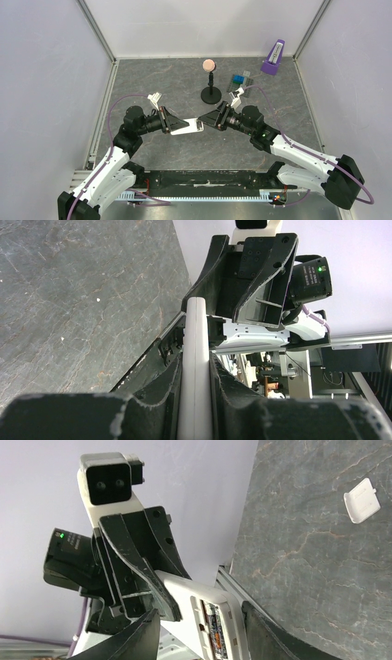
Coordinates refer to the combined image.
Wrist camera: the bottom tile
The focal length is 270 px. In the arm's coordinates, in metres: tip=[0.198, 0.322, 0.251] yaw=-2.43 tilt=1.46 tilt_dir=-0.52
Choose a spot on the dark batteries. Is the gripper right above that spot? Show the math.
Dark batteries: pixel (217, 633)
Going straight down, the gripper lands at: (213, 615)
Offset right in the image ≈ -0.009 m
Offset up in the image ≈ -0.009 m
Image right, in the arm's axes = (cos(yaw), sin(yaw)) = (cos(-2.43), sin(-2.43)) = (-0.757, -0.653)
Image up, in the arm's axes = (-sin(yaw), cos(yaw)) = (0.653, -0.757)
Move = offset right × image right + offset up × image up = -0.009 × (-0.757, -0.653) + (-0.009) × (0.653, -0.757) = (0.001, 0.013) m
New position = tip + move = (0.198, 0.322) + (0.001, 0.013) = (0.199, 0.335) m
Distance to move = √(0.001² + 0.013²) = 0.013 m
Lined up (within 0.02 m)? 0.013 < 0.02, so yes
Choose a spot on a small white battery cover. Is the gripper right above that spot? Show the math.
Small white battery cover: pixel (361, 499)
Going straight down, the gripper lands at: (213, 615)
Offset right in the image ≈ -0.061 m (measured in the arm's xy plane; from this camera angle, the point appears right of the landing spot)
Offset up in the image ≈ 0.177 m
Image right, in the arm's axes = (cos(yaw), sin(yaw)) = (cos(-2.43), sin(-2.43)) = (-0.757, -0.653)
Image up, in the arm's axes = (-sin(yaw), cos(yaw)) = (0.653, -0.757)
Move = offset right × image right + offset up × image up = -0.061 × (-0.757, -0.653) + 0.177 × (0.653, -0.757) = (0.162, -0.094) m
New position = tip + move = (0.198, 0.322) + (0.162, -0.094) = (0.360, 0.228) m
Distance to move = √(0.162² + (-0.094)²) = 0.187 m
Lined up (within 0.02 m)? 0.187 ≥ 0.02, so no
